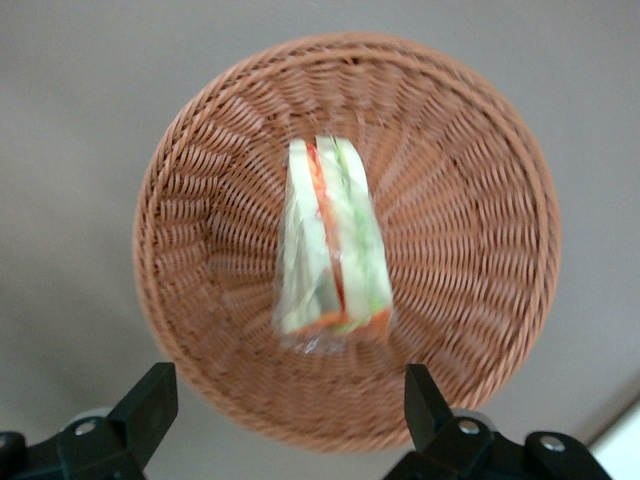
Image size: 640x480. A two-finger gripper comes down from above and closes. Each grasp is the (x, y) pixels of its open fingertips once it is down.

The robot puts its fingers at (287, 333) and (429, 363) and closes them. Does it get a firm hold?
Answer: No

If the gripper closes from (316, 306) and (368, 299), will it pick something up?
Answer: No

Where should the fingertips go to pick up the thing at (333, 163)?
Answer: [[279, 243], [405, 252]]

